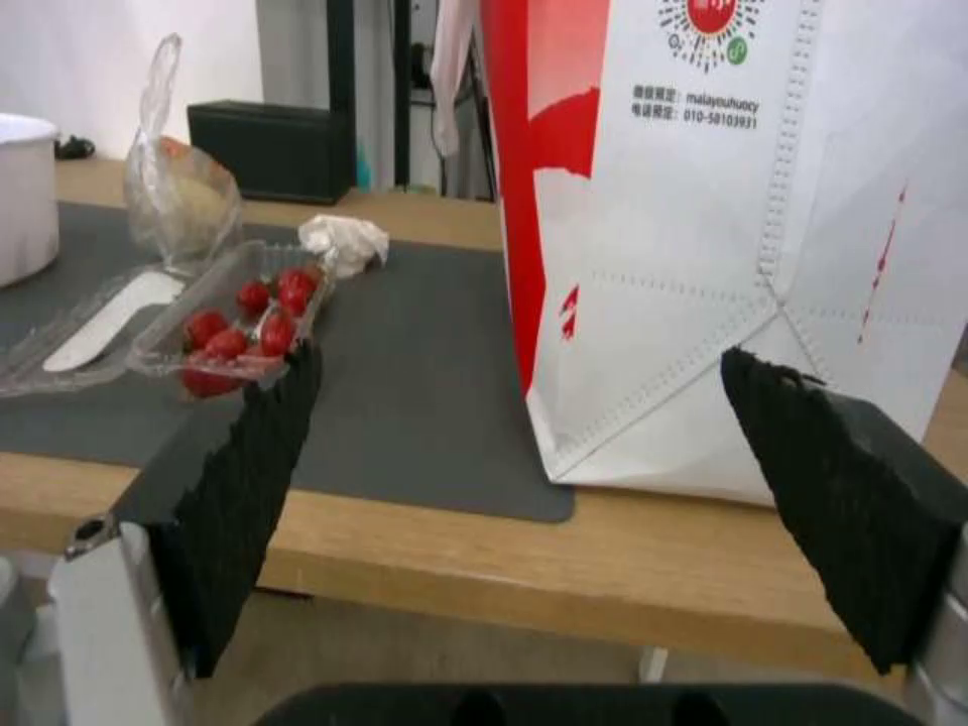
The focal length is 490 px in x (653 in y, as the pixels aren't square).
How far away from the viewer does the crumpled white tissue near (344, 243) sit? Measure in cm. about 50.5 cm
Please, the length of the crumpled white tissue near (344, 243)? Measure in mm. about 90 mm
